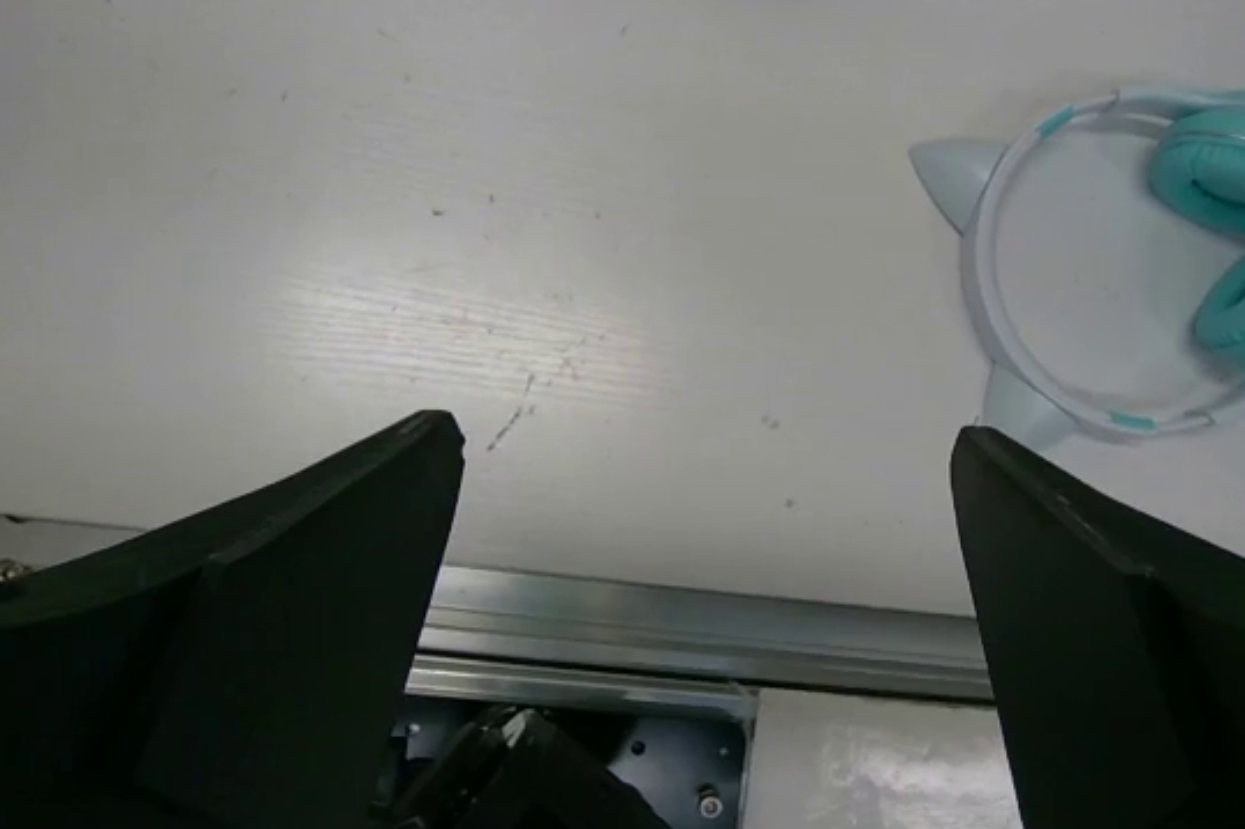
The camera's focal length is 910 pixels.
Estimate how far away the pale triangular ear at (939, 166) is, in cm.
49.3
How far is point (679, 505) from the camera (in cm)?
43.6
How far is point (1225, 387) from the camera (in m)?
0.49
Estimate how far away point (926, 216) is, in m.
0.48
